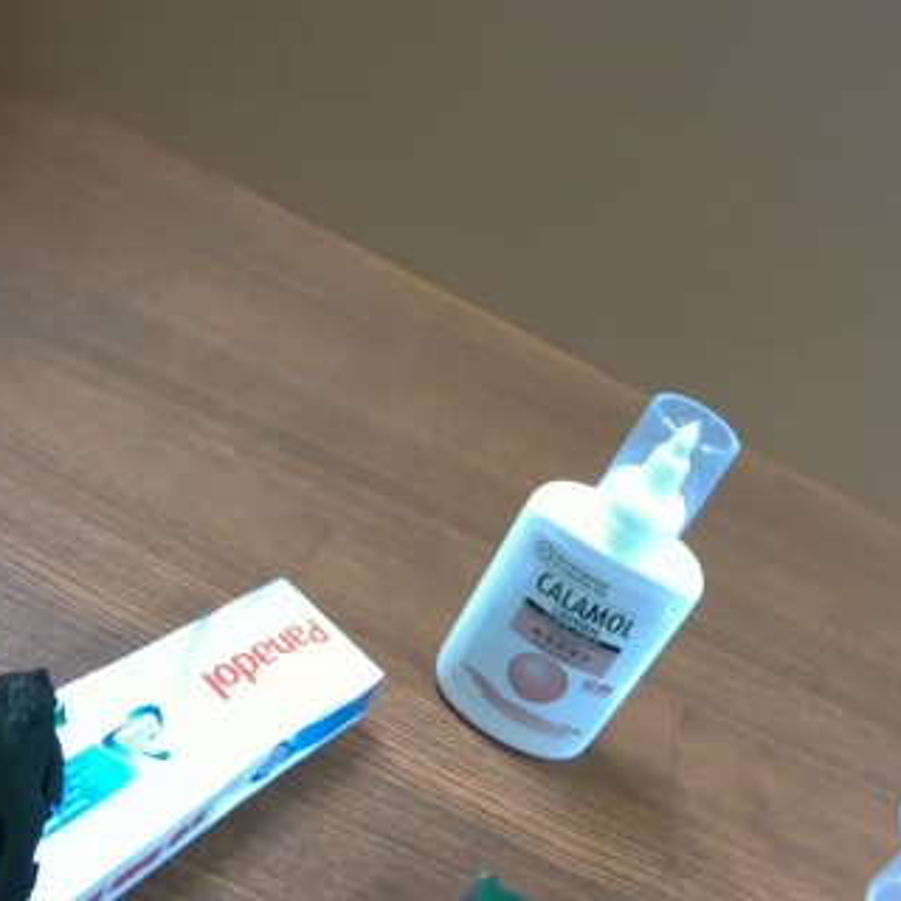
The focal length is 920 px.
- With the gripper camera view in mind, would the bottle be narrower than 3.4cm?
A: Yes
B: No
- B
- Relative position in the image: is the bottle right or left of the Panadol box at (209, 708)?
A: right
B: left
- A
